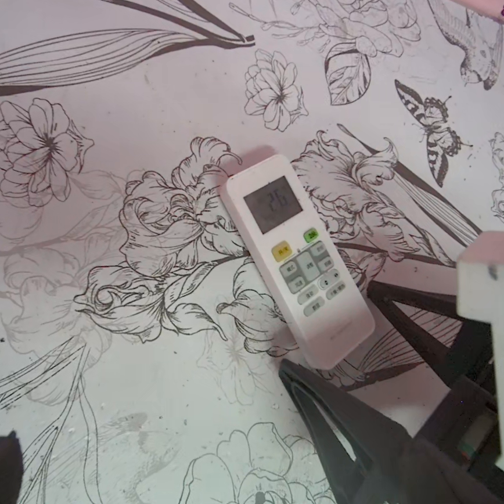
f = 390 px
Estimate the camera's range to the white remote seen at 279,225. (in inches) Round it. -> Around 10 inches
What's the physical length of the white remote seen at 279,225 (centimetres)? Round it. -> Around 13 centimetres
